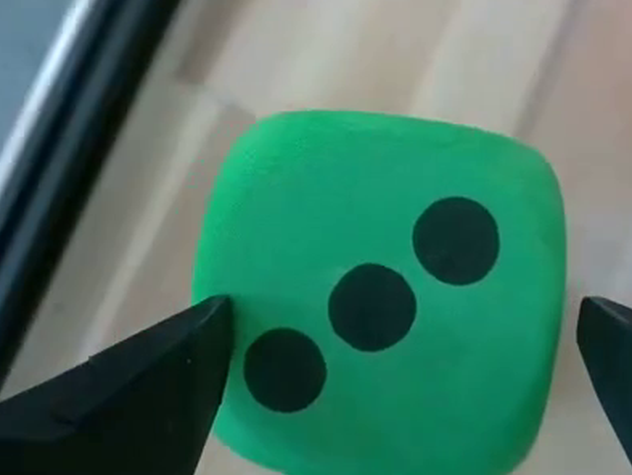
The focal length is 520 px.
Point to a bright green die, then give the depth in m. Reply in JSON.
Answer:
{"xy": [383, 305], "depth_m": 0.106}

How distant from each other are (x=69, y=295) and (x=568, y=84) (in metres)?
0.19

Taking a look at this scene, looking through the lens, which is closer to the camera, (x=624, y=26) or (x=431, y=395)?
(x=431, y=395)

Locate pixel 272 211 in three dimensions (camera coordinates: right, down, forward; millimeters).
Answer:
(-9, -5, 108)

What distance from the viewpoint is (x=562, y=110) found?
0.548ft

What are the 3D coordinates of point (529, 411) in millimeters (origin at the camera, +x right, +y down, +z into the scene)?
(43, 35, 102)

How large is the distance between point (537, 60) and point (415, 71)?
4.1 centimetres

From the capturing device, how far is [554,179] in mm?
108

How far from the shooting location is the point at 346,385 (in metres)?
0.11

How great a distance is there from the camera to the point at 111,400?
67 millimetres

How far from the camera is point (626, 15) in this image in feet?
0.54

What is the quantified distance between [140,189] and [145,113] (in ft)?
0.09

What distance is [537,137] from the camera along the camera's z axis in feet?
0.55

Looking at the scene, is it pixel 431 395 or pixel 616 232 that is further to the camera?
pixel 616 232

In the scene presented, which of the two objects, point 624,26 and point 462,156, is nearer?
point 462,156

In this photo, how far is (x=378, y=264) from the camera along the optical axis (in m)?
0.11

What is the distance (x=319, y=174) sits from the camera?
10.7 cm

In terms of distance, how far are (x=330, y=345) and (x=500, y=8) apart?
13.3 centimetres
